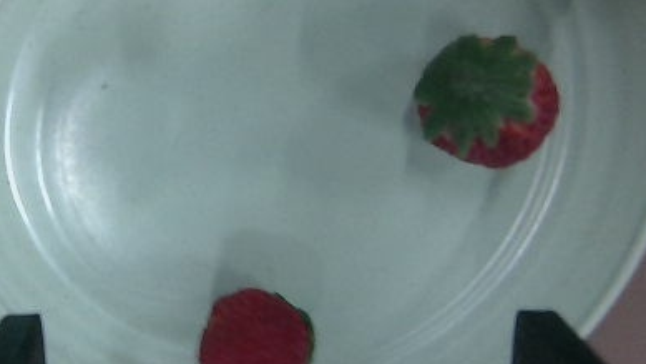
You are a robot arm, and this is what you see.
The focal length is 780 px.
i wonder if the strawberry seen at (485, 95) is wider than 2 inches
No
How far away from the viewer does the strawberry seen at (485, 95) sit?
6.9 inches
